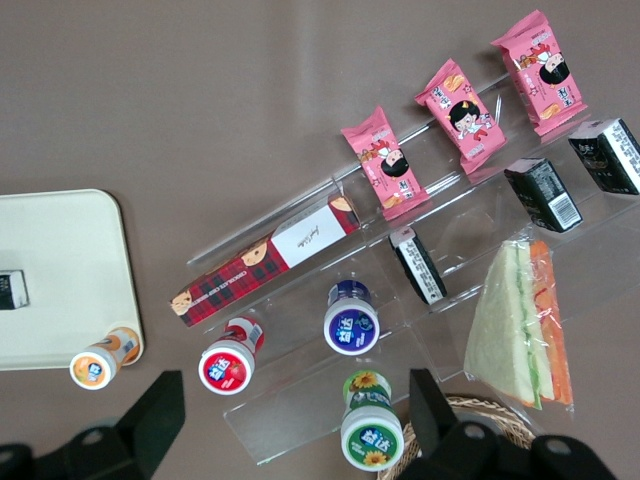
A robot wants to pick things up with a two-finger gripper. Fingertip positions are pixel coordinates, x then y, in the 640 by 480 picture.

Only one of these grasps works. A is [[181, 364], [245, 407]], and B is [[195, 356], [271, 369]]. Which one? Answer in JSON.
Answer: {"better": "B", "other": "slips"}

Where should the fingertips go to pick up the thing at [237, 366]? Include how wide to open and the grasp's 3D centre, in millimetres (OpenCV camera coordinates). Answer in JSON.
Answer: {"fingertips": [[202, 339], [263, 374]], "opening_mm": 77, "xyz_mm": [-101, 128, 423]}

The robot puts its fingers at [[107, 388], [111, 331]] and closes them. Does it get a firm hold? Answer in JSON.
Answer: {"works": true}

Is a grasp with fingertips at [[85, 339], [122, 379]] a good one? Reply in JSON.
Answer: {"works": true}

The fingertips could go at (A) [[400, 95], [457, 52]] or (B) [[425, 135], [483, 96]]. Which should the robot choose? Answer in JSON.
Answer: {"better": "B", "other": "slips"}

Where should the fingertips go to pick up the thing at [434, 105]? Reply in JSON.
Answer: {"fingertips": [[434, 142], [485, 102]]}

